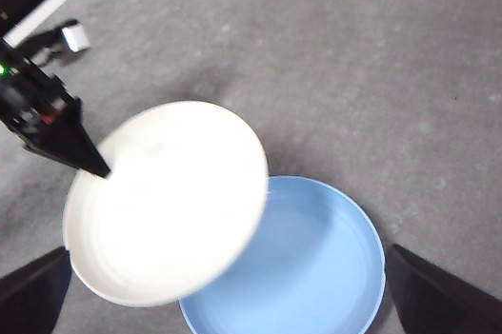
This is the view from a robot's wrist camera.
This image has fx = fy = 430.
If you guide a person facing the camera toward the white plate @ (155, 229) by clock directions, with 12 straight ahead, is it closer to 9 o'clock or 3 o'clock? 3 o'clock
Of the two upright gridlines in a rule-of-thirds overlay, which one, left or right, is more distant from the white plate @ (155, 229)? right
